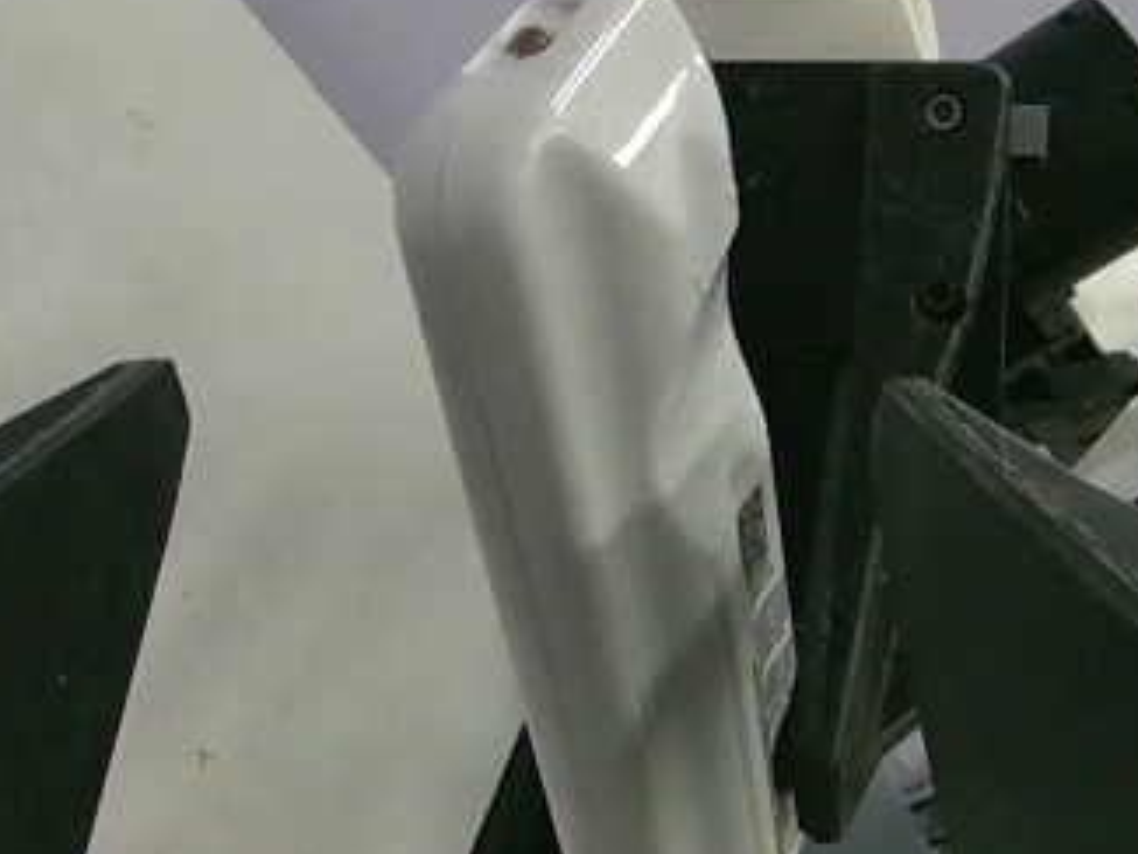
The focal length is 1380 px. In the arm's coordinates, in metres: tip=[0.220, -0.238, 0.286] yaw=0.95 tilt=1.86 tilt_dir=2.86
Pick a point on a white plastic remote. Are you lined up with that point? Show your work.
White plastic remote: pixel (561, 183)
Going straight down, the gripper lands at: (520, 401)
Error right in the image ≈ -0.020 m, after correcting for the viewing angle (in raw pixels, the point is right of the landing spot)
Error up in the image ≈ -0.015 m, after correcting for the viewing angle (in raw pixels, the point is above the landing spot)
Image right, in the arm's axes = (cos(yaw), sin(yaw)) = (cos(0.95), sin(0.95)) = (0.582, 0.813)
Image up, in the arm's axes = (-sin(yaw), cos(yaw)) = (-0.813, 0.582)
Move = error right × image right + error up × image up = -0.020 × (0.582, 0.813) + (-0.015) × (-0.813, 0.582) = (0.001, -0.025) m
New position = tip + move = (0.220, -0.238) + (0.001, -0.025) = (0.221, -0.263) m
Distance to move = √(0.001² + (-0.025)²) = 0.025 m
Lined up (within 0.02 m)? 0.025 ≥ 0.02, so no
